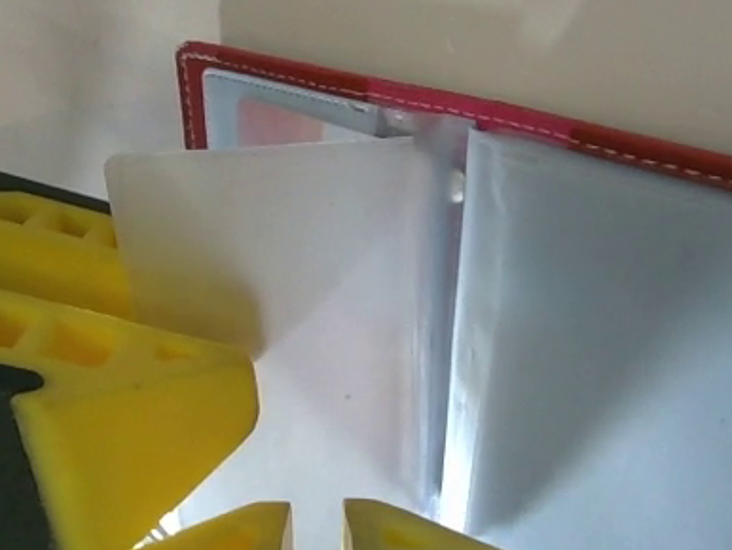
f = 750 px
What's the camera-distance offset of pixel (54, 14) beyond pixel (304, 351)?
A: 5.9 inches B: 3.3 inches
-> B
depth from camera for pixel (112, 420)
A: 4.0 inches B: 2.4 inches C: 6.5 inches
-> A
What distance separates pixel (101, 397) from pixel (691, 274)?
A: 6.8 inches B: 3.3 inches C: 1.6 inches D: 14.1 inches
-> B
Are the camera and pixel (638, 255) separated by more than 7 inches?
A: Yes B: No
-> B
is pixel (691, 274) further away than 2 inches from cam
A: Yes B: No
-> A
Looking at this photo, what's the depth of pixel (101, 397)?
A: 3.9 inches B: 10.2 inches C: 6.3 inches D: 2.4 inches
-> A
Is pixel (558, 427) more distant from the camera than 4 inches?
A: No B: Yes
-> B
